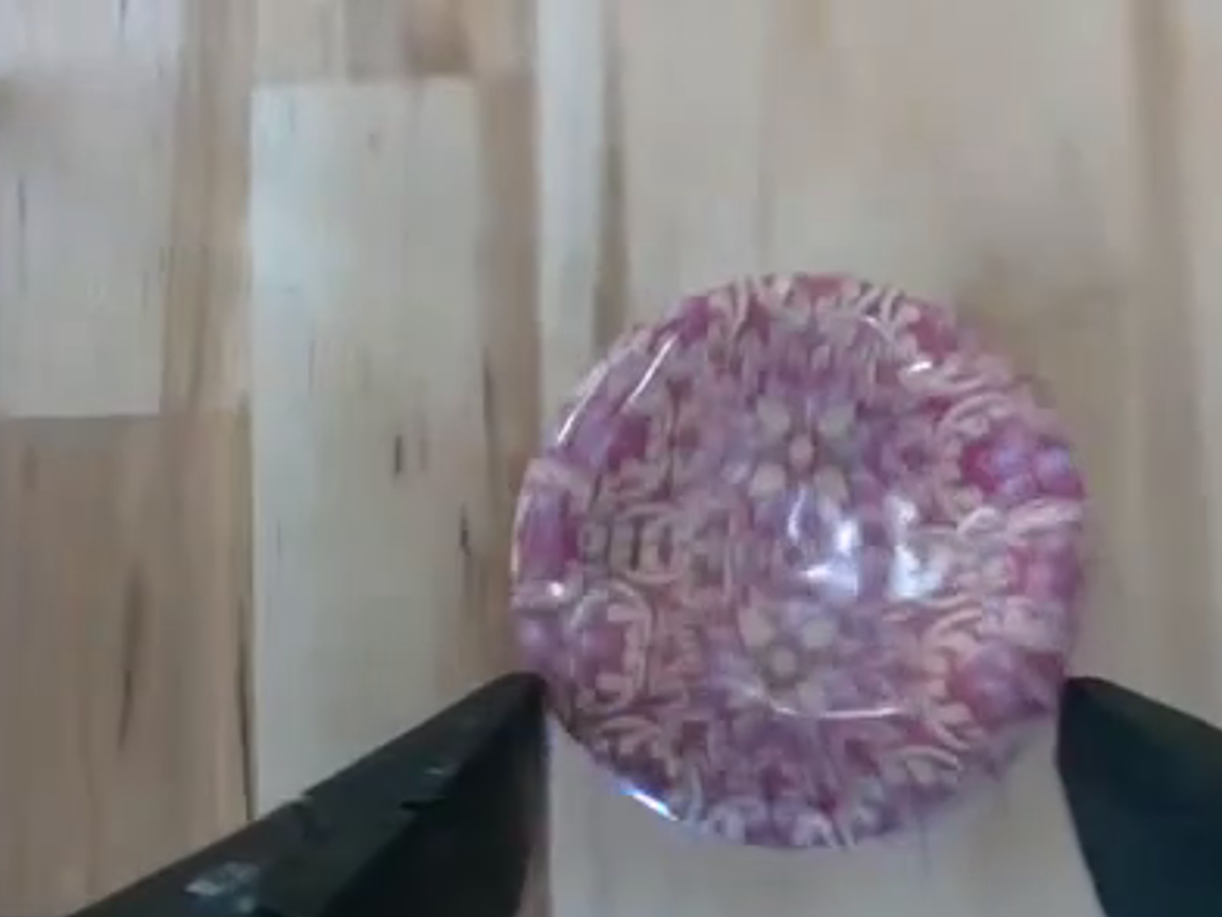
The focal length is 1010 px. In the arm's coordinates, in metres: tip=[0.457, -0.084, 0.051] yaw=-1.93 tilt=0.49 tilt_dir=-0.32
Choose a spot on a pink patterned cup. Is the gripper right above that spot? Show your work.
Pink patterned cup: pixel (802, 513)
Spot straight below the gripper: (807, 747)
Error right in the image ≈ -0.001 m
Error up in the image ≈ 0.023 m
Image right, in the arm's axes = (cos(yaw), sin(yaw)) = (cos(-1.93), sin(-1.93)) = (-0.352, -0.936)
Image up, in the arm's axes = (-sin(yaw), cos(yaw)) = (0.936, -0.352)
Move = error right * image right + error up * image up = -0.001 * (-0.352, -0.936) + 0.023 * (0.936, -0.352) = (0.022, -0.007) m
New position = tip + move = (0.457, -0.084) + (0.022, -0.007) = (0.479, -0.091) m
Distance to move = sqrt(0.022^2 + (-0.007)^2) = 0.023 m
Lined up (within 0.02 m)? 0.023 >= 0.02, so no
